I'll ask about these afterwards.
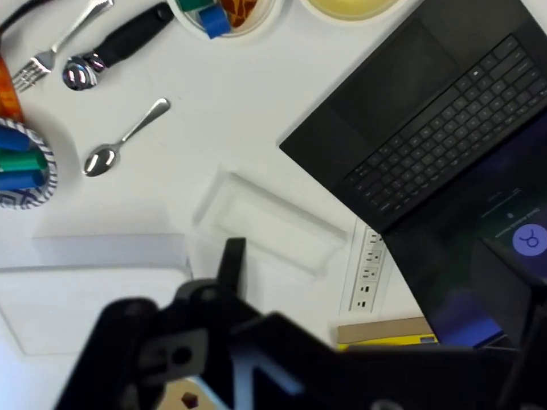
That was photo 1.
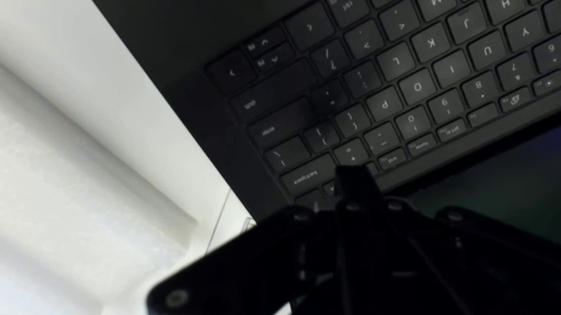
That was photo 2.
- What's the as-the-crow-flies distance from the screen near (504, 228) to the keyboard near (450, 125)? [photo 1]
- Roughly 15.3 cm in a straight line.
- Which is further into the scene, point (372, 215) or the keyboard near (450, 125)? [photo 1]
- point (372, 215)
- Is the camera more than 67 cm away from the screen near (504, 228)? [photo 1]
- no
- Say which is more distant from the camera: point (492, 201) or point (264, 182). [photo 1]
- I think point (264, 182).
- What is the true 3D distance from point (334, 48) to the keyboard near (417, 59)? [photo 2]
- It comes to 4.3 cm.
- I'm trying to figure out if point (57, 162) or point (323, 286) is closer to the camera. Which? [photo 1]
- Point (57, 162) is closer to the camera.
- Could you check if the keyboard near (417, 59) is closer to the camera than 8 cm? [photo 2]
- no
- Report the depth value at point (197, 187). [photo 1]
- I'd say 65.7 cm.
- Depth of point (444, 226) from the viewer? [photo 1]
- It's 57.8 cm away.
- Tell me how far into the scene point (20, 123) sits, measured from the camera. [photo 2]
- The depth is 18.9 cm.
